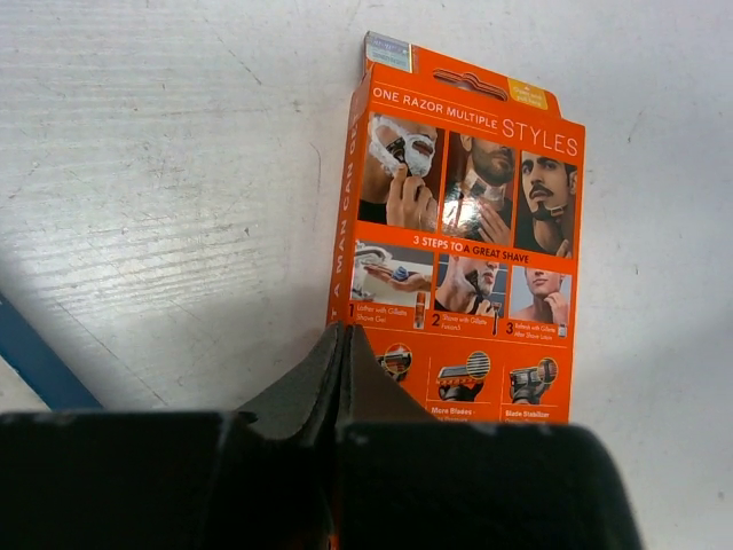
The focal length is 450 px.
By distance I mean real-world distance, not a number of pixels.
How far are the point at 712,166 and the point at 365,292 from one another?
231mm

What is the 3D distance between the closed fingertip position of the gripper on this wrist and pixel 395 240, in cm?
3.5

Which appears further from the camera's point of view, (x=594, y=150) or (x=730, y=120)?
(x=730, y=120)

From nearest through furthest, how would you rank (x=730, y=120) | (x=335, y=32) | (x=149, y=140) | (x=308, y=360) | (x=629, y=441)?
1. (x=308, y=360)
2. (x=149, y=140)
3. (x=335, y=32)
4. (x=629, y=441)
5. (x=730, y=120)

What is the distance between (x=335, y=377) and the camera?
0.321 ft

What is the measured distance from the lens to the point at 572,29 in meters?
0.224

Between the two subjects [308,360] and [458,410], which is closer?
[308,360]

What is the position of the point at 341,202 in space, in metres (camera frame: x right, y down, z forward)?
(-0.008, -0.030, 0.173)

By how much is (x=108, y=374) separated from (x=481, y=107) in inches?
6.38

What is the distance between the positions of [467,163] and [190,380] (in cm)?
12.6

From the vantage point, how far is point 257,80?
0.170 m

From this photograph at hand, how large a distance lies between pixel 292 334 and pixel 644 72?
0.231m

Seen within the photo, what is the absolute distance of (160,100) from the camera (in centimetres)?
15.8

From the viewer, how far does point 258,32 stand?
171 millimetres

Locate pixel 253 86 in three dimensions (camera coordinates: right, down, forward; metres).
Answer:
(-0.042, -0.073, 0.169)

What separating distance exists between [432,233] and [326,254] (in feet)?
0.137

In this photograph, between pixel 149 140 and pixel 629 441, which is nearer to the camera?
pixel 149 140

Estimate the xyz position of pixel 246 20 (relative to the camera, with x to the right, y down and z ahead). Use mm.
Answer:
(-45, -99, 170)

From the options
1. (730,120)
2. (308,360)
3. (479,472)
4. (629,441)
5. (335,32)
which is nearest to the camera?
(479,472)

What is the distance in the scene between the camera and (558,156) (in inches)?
7.02

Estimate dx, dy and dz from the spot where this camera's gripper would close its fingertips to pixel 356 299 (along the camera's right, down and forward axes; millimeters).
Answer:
(3, -11, 2)

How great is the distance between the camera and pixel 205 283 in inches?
6.26

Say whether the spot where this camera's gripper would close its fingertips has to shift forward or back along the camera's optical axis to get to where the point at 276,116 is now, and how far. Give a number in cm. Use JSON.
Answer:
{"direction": "forward", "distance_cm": 2.2}

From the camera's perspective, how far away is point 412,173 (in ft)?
0.523

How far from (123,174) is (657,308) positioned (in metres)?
0.252

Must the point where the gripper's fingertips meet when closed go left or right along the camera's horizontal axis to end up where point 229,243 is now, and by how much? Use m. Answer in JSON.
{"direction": "left", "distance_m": 0.044}

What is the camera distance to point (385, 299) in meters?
0.153
